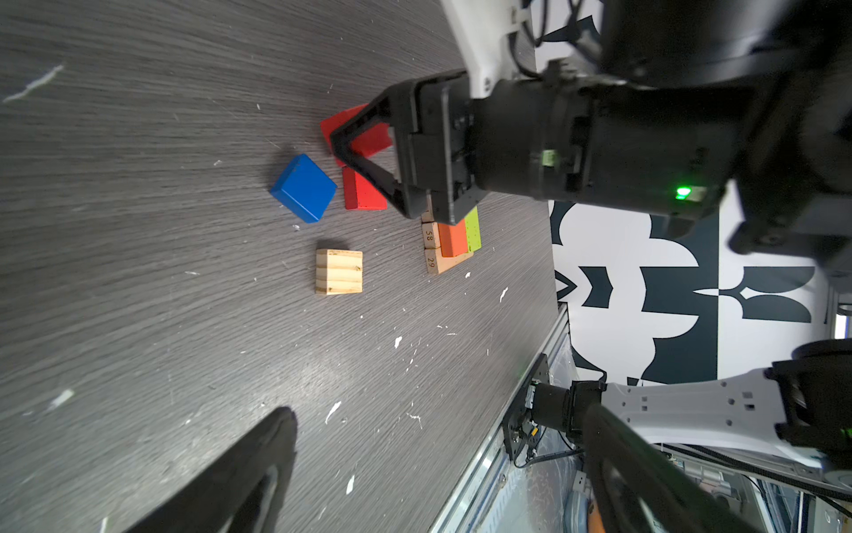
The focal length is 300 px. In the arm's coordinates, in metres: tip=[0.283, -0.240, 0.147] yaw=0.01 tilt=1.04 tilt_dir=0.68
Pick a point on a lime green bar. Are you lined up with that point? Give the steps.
Lime green bar: at (475, 236)
Spot straight below the gripper: (250, 363)
Offset right in the picture ≈ 0.211 m
Offset up in the picture ≈ 0.094 m
Picture right, in the arm's axes = (cos(yaw), sin(yaw)) = (cos(0.01), sin(0.01)) = (1.000, 0.010)
Picture up, in the arm's axes = (-sin(yaw), cos(yaw)) = (-0.010, 1.000)
Move = offset right · picture right + offset up · picture up = 0.211 · (1.000, 0.010) + 0.094 · (-0.010, 1.000) = (0.210, 0.096) m
Target = tip + move = (0.283, -0.240) + (0.210, 0.096) = (0.493, -0.144) m
Distance to move = √(0.210² + 0.096²) = 0.231 m
Lined up (within 0.02 m)? 0.231 ≥ 0.02, so no
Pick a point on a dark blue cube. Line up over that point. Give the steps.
Dark blue cube: at (303, 189)
Spot straight below the gripper: (250, 363)
Offset right in the picture ≈ 0.018 m
Offset up in the picture ≈ 0.099 m
Picture right, in the arm's axes = (cos(yaw), sin(yaw)) = (cos(0.01), sin(0.01)) = (1.000, 0.010)
Picture up, in the arm's axes = (-sin(yaw), cos(yaw)) = (-0.010, 1.000)
Move = offset right · picture right + offset up · picture up = 0.018 · (1.000, 0.010) + 0.099 · (-0.010, 1.000) = (0.017, 0.099) m
Target = tip + move = (0.283, -0.240) + (0.017, 0.099) = (0.300, -0.141) m
Distance to move = √(0.017² + 0.099²) = 0.100 m
Lined up already (within 0.02 m)? 0.100 ≥ 0.02, so no
